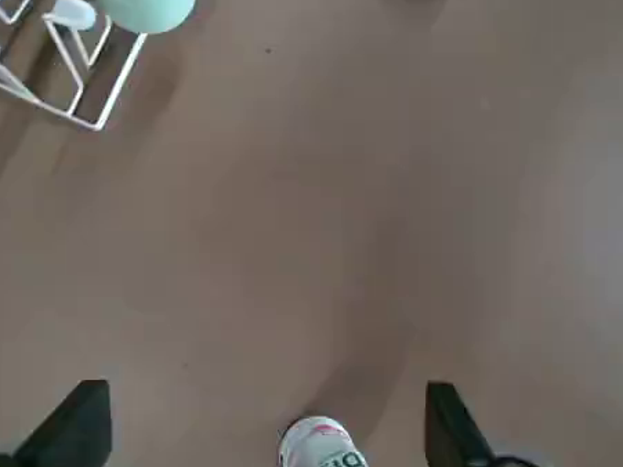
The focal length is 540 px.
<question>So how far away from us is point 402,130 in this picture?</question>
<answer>52.5 cm</answer>
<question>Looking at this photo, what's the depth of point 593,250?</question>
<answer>55.8 cm</answer>
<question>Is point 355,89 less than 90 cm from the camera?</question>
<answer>Yes</answer>
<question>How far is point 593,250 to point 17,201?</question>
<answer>55.8 cm</answer>
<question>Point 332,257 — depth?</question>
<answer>50.7 cm</answer>
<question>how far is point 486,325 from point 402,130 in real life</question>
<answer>20.9 cm</answer>
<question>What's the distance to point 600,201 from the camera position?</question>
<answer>56.2 cm</answer>
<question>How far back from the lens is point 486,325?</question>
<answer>53.2 cm</answer>
